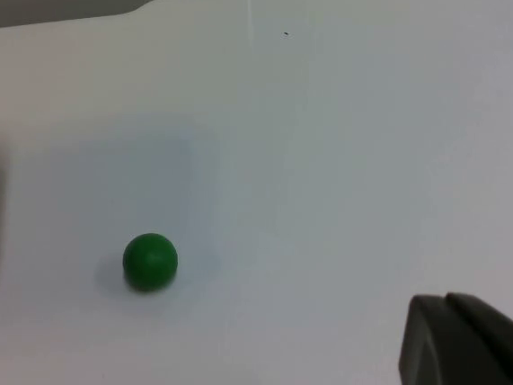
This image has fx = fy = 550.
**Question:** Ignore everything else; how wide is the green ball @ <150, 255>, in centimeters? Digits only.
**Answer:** 4.2

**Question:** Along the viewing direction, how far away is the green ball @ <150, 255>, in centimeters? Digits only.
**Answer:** 42.5

